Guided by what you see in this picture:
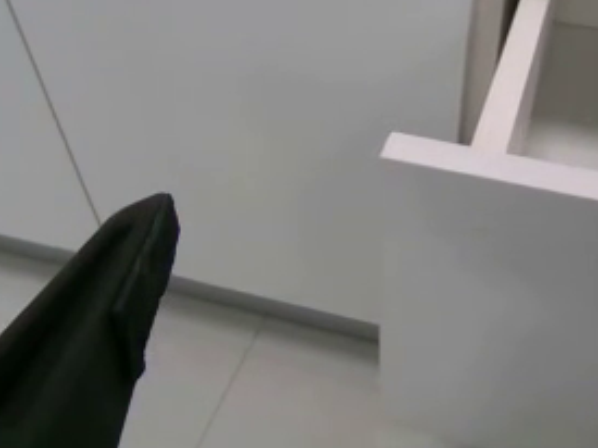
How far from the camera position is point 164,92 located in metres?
0.635

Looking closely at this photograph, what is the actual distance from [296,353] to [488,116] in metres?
0.543

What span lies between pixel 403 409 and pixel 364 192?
0.890ft

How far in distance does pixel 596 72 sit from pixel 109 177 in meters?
0.476

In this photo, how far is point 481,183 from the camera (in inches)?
9.71

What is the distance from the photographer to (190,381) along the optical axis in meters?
0.848

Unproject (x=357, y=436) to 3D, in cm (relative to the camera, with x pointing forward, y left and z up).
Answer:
(77.5, -6.4, -23.7)

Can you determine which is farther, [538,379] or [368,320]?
[368,320]

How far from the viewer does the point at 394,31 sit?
1.663ft

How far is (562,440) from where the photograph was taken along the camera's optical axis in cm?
36.1

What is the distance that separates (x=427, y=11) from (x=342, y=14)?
6.3 cm

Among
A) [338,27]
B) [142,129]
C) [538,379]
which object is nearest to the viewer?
[538,379]

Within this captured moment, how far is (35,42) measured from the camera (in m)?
0.654

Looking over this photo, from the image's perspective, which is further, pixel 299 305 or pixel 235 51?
pixel 299 305

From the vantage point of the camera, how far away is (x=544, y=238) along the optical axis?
0.254m

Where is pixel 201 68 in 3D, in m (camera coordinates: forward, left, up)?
(0.601, 0.078, 0.125)

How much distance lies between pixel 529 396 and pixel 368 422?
46.9 cm

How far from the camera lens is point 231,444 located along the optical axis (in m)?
0.789

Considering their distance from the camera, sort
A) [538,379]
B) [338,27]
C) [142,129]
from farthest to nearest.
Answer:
1. [142,129]
2. [338,27]
3. [538,379]

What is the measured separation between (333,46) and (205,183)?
219mm

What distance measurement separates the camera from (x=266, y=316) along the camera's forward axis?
88.3 centimetres

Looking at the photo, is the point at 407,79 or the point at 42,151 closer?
the point at 407,79

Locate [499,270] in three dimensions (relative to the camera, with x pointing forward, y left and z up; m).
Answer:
(0.277, -0.080, -0.019)
